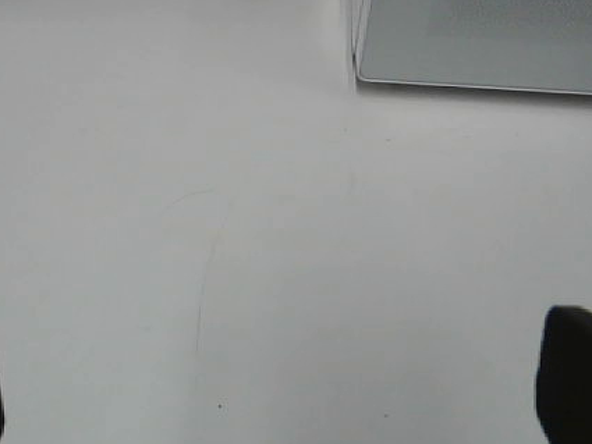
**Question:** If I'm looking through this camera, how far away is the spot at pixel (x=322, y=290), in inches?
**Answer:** 17 inches

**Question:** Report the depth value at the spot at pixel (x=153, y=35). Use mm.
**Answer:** 575 millimetres

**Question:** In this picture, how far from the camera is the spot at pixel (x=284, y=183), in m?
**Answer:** 0.48 metres

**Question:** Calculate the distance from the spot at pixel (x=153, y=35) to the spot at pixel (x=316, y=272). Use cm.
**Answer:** 27 centimetres

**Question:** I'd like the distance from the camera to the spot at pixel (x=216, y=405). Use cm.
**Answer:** 37 centimetres

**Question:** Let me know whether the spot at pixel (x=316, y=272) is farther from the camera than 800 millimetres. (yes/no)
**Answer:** No

